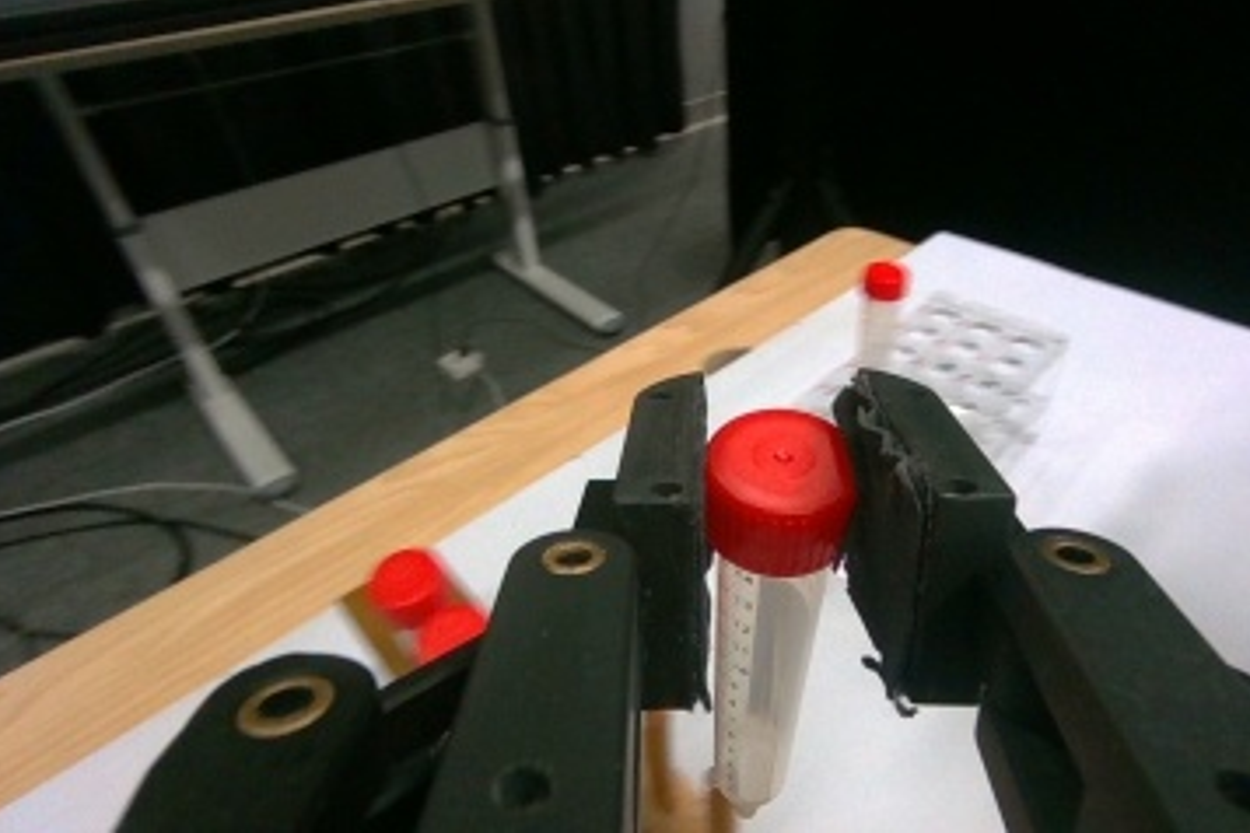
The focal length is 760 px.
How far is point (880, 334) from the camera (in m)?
0.361
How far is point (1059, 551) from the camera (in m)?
0.072
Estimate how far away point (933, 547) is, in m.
0.074
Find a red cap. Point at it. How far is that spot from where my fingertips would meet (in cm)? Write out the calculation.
Where the fingertips would meet: pixel (772, 464), depth ≈ 11.4 cm
Red cap: pixel (782, 488), depth ≈ 8.4 cm
Ahead = object depth − fingertip depth = 8.4 − 11.4 = -3.0 cm
Right of the fingertips ≈ -0.1 cm
Down from the fingertips ≈ 0.1 cm
Straight-line distance = √(ahead² + right² + down²) = √((-3.0)² + (-0.1)² + 0.1²) = 3.0 cm
